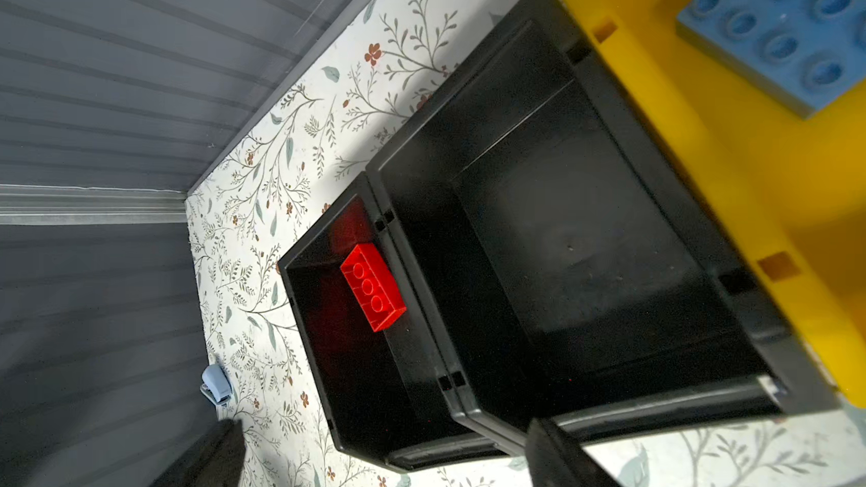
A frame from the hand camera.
Your fingertips get to the yellow bin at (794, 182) if you move the hand 169mm to the right, 45mm up and 78mm forward.
The straight-line distance between the gripper tips and the red lego is 200mm.
